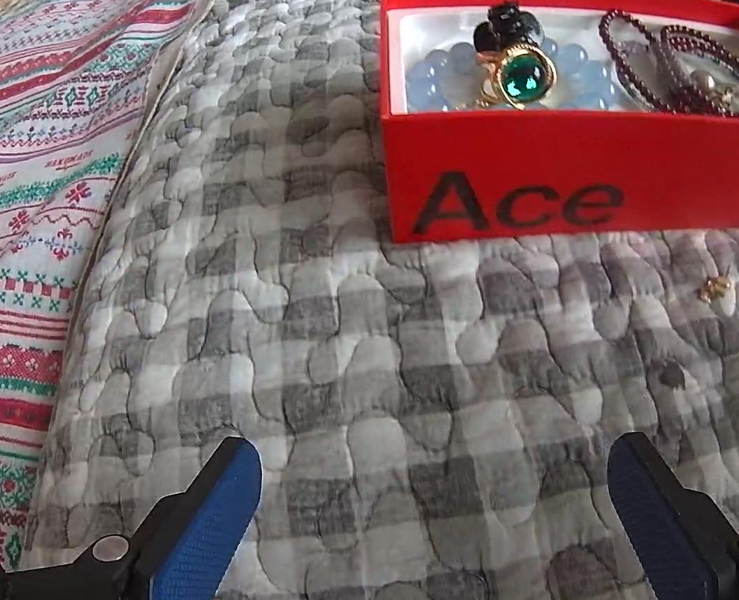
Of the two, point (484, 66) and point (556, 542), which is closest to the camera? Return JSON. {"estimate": "point (556, 542)"}
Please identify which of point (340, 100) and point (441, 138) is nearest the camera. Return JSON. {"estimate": "point (441, 138)"}
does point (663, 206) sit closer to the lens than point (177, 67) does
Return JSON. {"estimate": true}
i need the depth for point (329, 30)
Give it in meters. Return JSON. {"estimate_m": 0.257}
